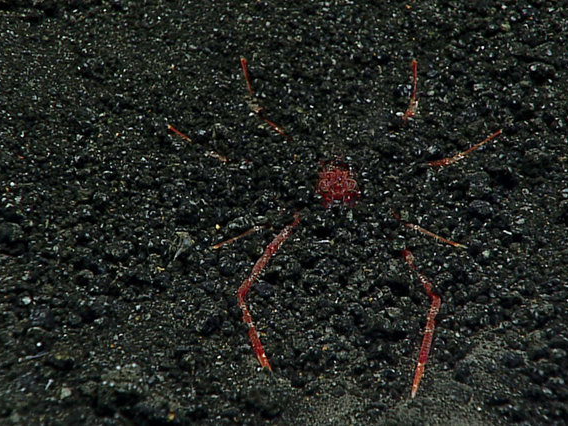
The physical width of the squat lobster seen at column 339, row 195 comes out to 16 cm.
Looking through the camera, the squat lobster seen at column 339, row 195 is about 38 cm away.
